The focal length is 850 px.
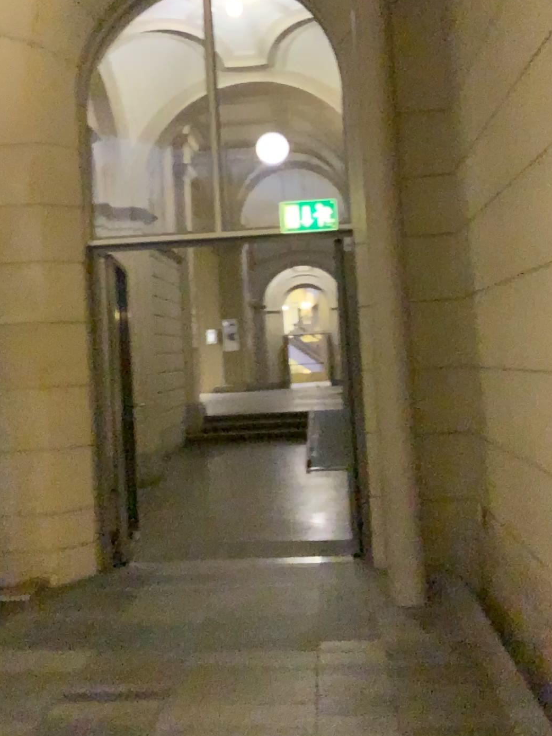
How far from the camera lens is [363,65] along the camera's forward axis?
4575 millimetres

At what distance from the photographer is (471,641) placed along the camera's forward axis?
400 cm

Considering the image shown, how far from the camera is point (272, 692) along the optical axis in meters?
3.51

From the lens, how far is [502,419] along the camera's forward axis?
12.7 ft

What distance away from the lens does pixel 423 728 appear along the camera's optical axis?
10.3 ft

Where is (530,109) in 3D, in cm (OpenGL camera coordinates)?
(91, 93, -300)

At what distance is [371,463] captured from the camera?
4.66 m

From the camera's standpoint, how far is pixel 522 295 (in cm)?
335

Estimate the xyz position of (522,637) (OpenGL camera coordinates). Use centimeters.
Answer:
(105, -114, -374)

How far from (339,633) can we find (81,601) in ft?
5.26

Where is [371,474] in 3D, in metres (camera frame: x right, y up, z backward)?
(0.52, -0.58, -4.68)

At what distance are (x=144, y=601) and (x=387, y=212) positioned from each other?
256 cm

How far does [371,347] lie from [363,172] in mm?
953

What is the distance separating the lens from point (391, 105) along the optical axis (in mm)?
4660

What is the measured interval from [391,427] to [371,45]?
6.90ft

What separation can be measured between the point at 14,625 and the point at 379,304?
2.58 metres

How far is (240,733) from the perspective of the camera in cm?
317
